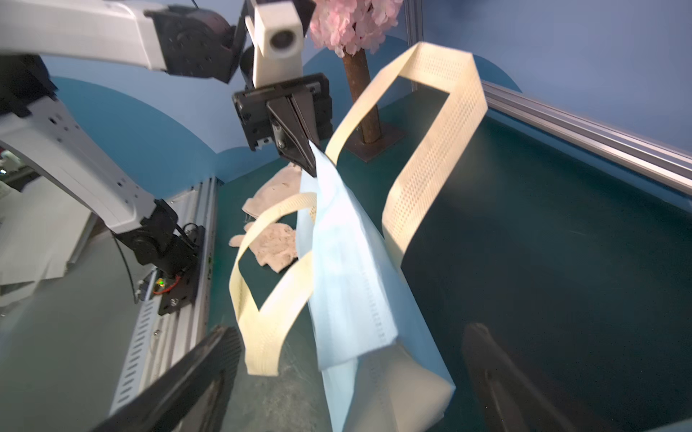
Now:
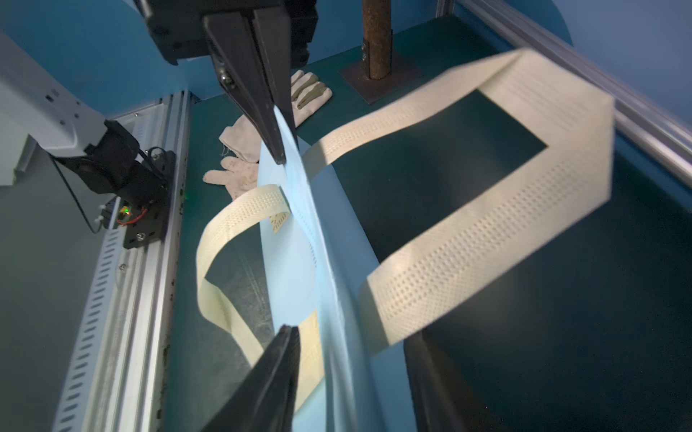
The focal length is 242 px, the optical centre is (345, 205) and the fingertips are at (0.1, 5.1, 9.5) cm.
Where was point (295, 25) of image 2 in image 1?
[318, 106]
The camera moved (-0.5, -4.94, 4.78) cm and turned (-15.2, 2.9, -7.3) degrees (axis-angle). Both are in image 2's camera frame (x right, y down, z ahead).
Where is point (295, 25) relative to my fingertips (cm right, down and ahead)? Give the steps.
Match in image 1: (318, 106)
Lens distortion: small, but non-square pixels can throw off triangulation
Depth by eye ≈ 15.2 cm
Right of the camera ≈ -3.1 cm
Down from the camera ≈ -10.5 cm
From the fingertips = (right, down, depth) − fingertips = (-3.1, -10.5, 15.2) − (0.1, 5.1, 9.5) = (-3.2, -15.6, 5.7) cm
Between the fingers? no
